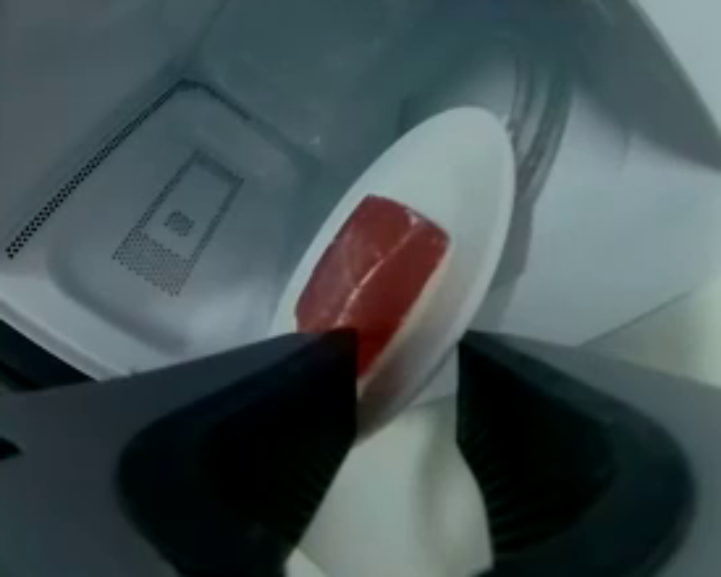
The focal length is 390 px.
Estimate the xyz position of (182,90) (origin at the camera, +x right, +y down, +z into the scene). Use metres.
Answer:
(-0.182, -0.181, 0.341)

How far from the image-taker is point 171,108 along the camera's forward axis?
13.15 inches

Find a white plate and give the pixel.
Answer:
[457,182]

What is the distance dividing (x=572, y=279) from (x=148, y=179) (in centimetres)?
32.8

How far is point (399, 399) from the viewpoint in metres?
0.12

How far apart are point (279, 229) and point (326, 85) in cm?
13.7

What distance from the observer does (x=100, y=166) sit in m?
0.28

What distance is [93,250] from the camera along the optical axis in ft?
0.86

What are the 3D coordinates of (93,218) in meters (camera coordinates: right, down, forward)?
(-0.198, -0.038, 0.269)

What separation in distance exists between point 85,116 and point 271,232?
180mm

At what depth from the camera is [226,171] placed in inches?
14.44

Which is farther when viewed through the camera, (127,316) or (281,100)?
(281,100)

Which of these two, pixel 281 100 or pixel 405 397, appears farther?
pixel 281 100

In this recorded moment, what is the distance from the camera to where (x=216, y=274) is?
1.039 feet

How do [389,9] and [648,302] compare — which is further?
[389,9]

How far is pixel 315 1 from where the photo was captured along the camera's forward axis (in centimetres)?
25.9

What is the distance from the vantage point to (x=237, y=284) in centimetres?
31.7

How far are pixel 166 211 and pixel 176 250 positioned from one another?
37 millimetres
